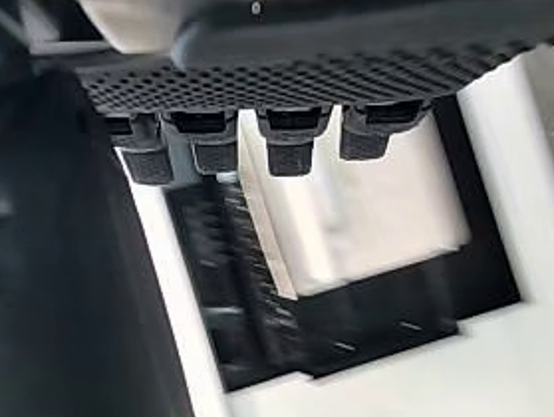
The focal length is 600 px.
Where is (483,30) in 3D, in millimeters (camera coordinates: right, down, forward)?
(20, -17, 62)

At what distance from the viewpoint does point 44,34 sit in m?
0.057

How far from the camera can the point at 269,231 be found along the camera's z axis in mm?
863

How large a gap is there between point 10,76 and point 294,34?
0.027m

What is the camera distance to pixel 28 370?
0.048 metres

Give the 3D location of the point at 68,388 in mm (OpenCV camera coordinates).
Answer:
(-18, 16, 51)

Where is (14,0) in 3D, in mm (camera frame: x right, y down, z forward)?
(-22, -17, 52)

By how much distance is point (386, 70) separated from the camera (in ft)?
0.270

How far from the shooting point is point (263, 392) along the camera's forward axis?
38.87 inches

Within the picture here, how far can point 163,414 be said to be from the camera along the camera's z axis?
60 mm

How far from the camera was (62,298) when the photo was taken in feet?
0.166

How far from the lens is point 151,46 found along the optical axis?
6.3 centimetres

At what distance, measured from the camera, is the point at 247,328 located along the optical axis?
3.306 ft
